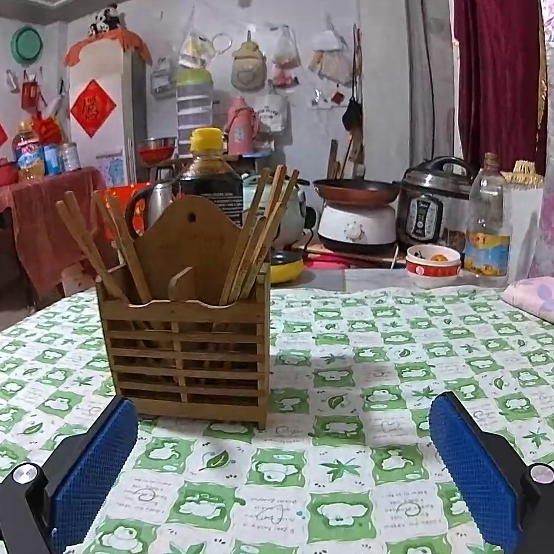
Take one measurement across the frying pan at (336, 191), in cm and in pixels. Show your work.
Actual size ≈ 21.8 cm
Edges: (317, 192), (397, 194)
Size in the image = √((397 − 317)² + (194 − 192)²) = 80 px
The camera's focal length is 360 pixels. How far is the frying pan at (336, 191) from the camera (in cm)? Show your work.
Distance from the camera = focal length × actual size / size in the image = 360 × 21.8 / 80 = 98.1 cm
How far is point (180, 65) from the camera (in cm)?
216.4
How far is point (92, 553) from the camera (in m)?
0.161
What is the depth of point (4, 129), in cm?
193.0
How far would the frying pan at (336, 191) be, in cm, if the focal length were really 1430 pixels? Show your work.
Distance from the camera = focal length × actual size / size in the image = 1430 × 21.8 / 80 = 389.7 cm
